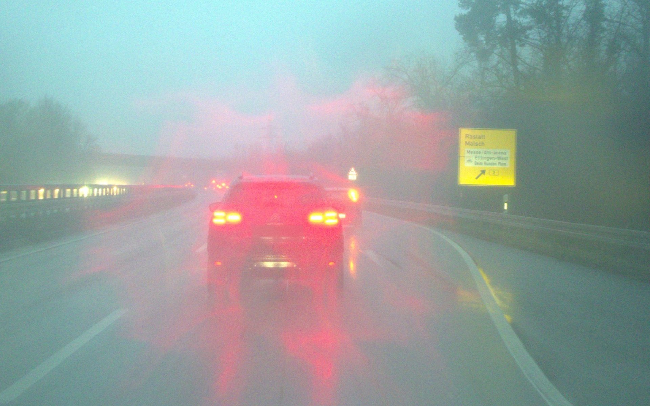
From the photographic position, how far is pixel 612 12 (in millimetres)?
43927

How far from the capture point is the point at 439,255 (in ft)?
149

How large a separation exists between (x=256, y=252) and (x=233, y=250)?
0.32 meters

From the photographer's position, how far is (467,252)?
4519 cm

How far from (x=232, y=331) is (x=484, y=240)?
3199cm

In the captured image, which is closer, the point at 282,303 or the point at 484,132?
the point at 282,303

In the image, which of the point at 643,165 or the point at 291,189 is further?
the point at 643,165

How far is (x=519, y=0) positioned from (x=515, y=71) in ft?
8.92

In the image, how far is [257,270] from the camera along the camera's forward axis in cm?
1408

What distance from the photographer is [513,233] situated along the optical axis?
1773 inches

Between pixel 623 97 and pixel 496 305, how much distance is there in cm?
926

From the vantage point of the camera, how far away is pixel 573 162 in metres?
44.7

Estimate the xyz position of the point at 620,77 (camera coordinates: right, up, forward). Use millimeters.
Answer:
(11292, 4572, 44000)

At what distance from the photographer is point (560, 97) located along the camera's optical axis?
44618 millimetres

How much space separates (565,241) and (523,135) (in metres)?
4.37

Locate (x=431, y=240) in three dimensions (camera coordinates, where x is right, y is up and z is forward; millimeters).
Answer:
(4257, -1602, 45349)

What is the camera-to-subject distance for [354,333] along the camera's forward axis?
551 inches

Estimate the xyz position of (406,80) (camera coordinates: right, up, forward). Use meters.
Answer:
(3.26, 4.59, 45.14)

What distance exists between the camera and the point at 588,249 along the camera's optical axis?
146 ft

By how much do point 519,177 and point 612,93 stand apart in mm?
4719

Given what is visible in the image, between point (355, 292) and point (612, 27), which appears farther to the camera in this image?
point (612, 27)
